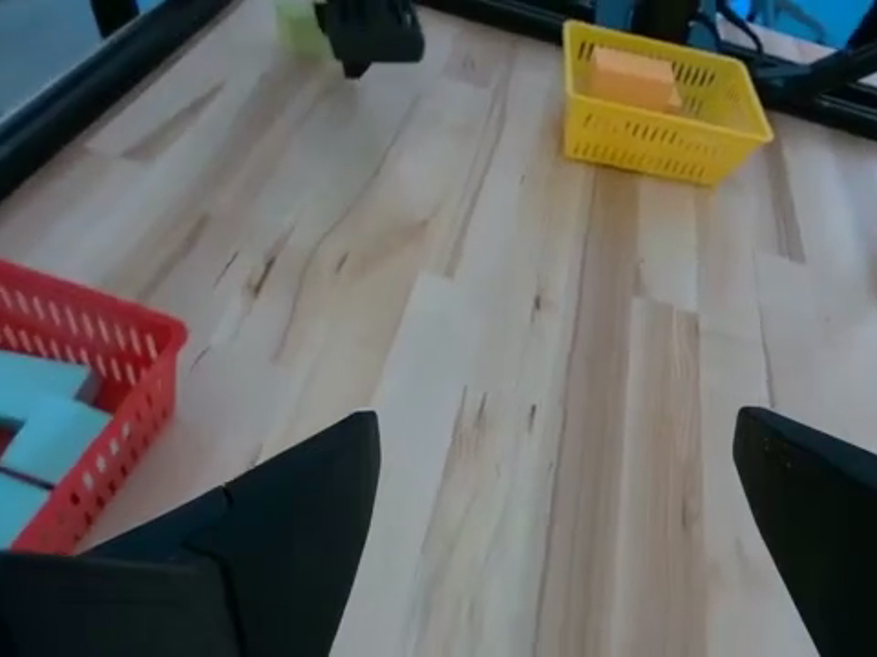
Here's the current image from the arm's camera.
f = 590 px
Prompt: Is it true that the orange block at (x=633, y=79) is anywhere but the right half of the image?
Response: no

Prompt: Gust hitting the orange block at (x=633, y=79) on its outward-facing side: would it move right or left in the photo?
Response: left

